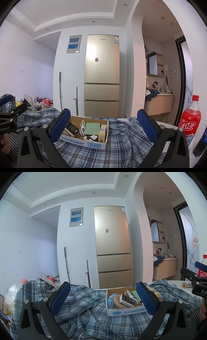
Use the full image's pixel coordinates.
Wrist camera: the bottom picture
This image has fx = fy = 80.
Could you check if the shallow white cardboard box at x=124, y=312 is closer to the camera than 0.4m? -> yes
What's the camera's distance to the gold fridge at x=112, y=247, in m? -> 1.15m.
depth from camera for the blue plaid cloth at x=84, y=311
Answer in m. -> About 0.26m.
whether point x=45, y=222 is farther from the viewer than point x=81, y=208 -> yes
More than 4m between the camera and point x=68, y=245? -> no
